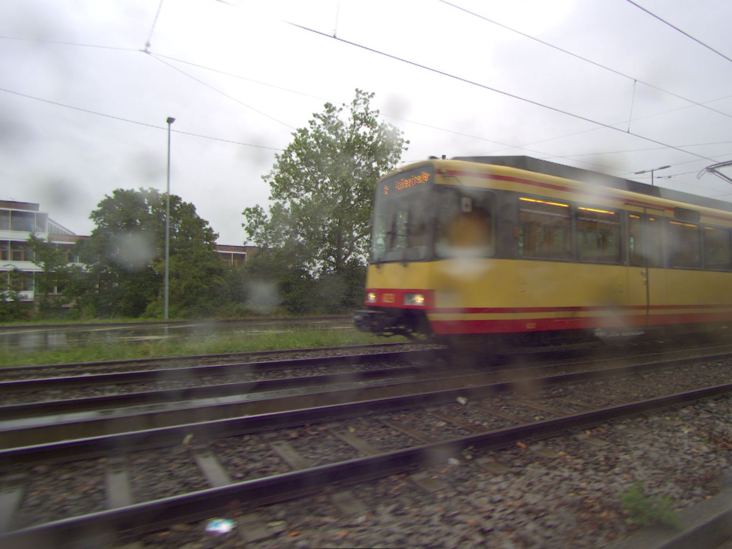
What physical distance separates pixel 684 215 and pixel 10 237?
262 ft

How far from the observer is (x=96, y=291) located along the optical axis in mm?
33783

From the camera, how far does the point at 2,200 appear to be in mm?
63998

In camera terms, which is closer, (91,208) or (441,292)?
(441,292)

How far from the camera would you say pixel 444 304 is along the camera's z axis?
27.3 feet

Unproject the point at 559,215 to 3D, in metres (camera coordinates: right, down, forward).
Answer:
(3.79, -1.11, 8.88)

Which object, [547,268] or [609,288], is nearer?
[547,268]

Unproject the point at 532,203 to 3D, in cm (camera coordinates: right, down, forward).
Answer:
(304, -125, 832)

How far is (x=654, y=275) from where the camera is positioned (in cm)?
1044

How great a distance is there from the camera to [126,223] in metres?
33.0

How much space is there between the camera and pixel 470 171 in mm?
7945

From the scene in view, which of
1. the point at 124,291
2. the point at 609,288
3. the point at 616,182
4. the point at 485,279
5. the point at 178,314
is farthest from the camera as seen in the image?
the point at 124,291

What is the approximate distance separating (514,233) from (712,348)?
19.9 ft

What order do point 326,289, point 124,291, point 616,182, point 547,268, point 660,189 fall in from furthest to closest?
point 124,291 > point 326,289 > point 660,189 > point 616,182 > point 547,268

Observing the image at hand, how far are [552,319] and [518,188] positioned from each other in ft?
8.08

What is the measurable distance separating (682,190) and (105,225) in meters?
36.2

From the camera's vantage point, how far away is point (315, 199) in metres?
31.3

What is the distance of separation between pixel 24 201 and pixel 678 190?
261ft

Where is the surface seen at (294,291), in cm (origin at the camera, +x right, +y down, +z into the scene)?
(-429, 97, 2709)

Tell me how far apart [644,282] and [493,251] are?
179 inches

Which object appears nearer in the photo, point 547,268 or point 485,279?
point 485,279

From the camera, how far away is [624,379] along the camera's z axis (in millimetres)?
7095

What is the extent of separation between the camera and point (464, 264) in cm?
786
